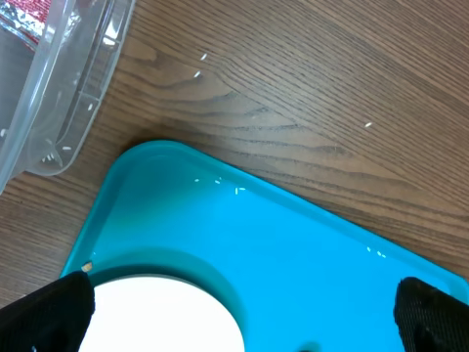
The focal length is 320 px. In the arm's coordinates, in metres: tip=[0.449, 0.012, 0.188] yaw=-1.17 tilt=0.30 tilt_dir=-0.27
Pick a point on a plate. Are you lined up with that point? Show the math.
Plate: at (167, 318)
Where the gripper would land: (203, 169)
Offset right in the picture ~ -0.037 m
Offset up in the picture ~ -0.139 m
Picture right, in the arm's axes = (cos(yaw), sin(yaw)) = (cos(-1.17), sin(-1.17)) = (0.390, -0.921)
Picture up, in the arm's axes = (-sin(yaw), cos(yaw)) = (0.921, 0.390)
Move = offset right * picture right + offset up * picture up = -0.037 * (0.390, -0.921) + (-0.139) * (0.921, 0.390) = (-0.142, -0.020) m
New position = tip + move = (0.449, 0.012) + (-0.142, -0.020) = (0.307, -0.008) m
Distance to move = sqrt((-0.142)**2 + (-0.020)**2) = 0.143 m
Lined up (within 0.02 m)? 0.143 >= 0.02, so no
